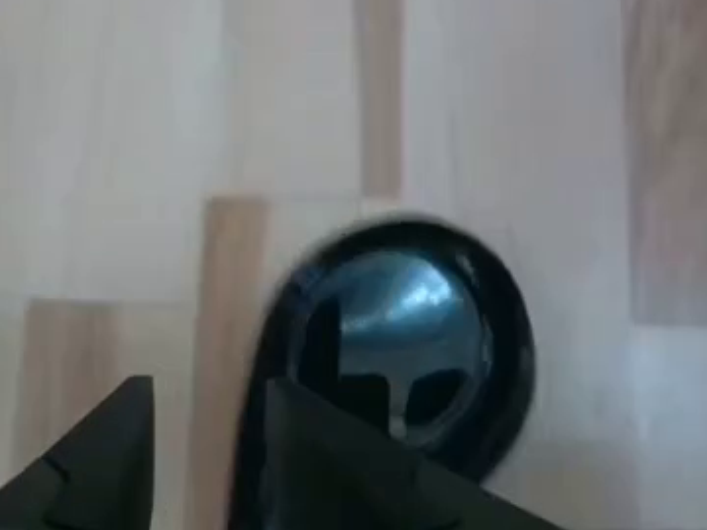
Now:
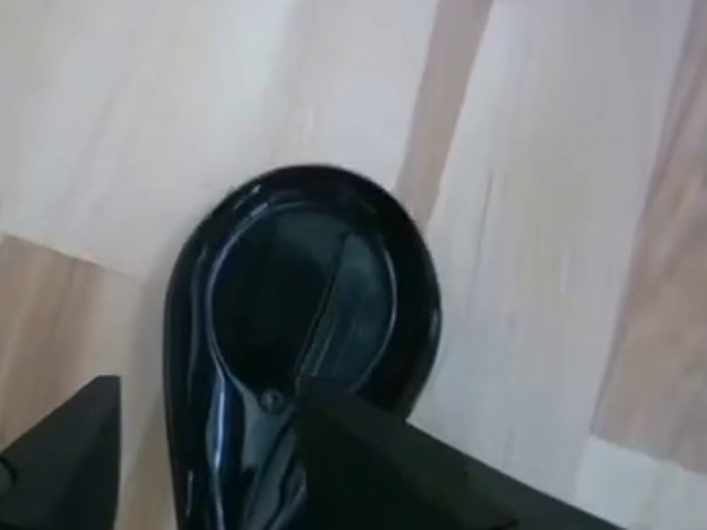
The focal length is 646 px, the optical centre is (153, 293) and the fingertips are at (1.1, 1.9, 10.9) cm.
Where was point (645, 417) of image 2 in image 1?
[690, 290]
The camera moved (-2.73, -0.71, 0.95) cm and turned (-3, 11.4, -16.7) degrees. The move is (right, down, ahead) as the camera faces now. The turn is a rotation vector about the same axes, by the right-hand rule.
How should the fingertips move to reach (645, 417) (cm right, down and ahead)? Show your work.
Same point in image 1: (690, 290)
Lens distortion: small
Without the rotation = (690, 290) rotated by (3, -11.4, 16.7) degrees = (488, 377)
Shift in x = 488 - 645 = -157 px
Pixels from centre = 488 - 153 = 335 px
Depth = (focal length * move right - pixels from centre * move ahead) / shift = (646 * (-2.73) - 335 * 0.95) / (-157) = (-1763.58 - 318.25) / (-157) = -2081.83 / (-157) = 13.3 cm
Right of the camera: about 10.3 cm
Down from the camera: about 2.6 cm
From the fingertips = (right, down, depth) - fingertips = (10.3, 2.6, 13.3) - (1.1, 1.9, 10.9) = (9.2, 0.7, 2.4) cm
Is that point where the fingertips would close? no
